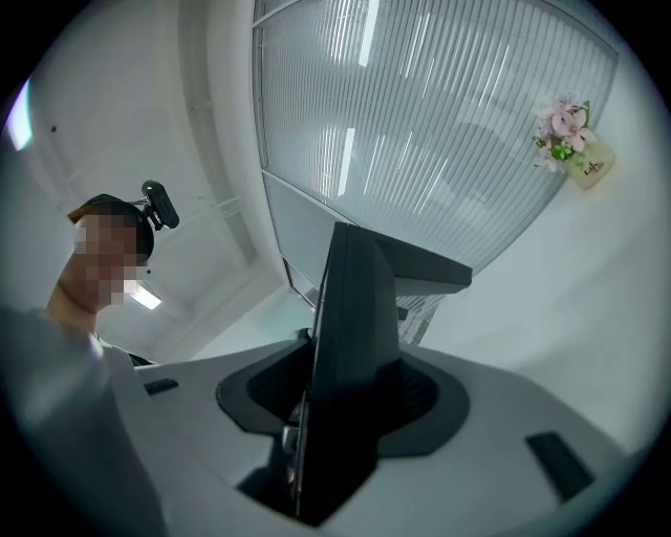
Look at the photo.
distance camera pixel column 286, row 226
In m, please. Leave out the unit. 1.391
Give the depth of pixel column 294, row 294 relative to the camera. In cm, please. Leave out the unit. 256.4
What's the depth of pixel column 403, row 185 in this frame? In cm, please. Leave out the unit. 53.9
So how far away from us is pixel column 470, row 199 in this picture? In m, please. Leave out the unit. 0.405
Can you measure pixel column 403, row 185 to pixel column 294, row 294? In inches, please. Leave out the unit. 94.1
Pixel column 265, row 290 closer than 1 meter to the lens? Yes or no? no
